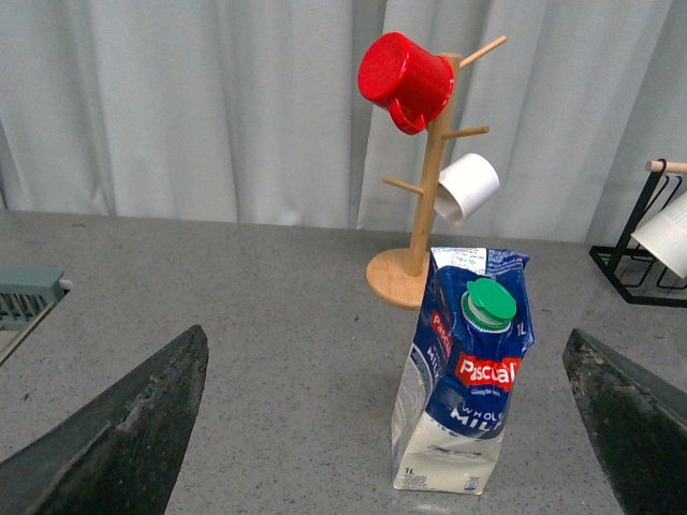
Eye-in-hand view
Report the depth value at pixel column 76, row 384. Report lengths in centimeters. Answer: 42 centimeters.
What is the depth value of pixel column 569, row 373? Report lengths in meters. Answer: 0.10 meters.
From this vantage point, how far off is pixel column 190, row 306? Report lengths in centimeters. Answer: 53 centimeters.
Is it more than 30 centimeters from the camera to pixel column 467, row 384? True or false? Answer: False.
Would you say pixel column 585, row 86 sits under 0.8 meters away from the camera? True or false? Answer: True.
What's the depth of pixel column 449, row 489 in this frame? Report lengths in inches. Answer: 14 inches.
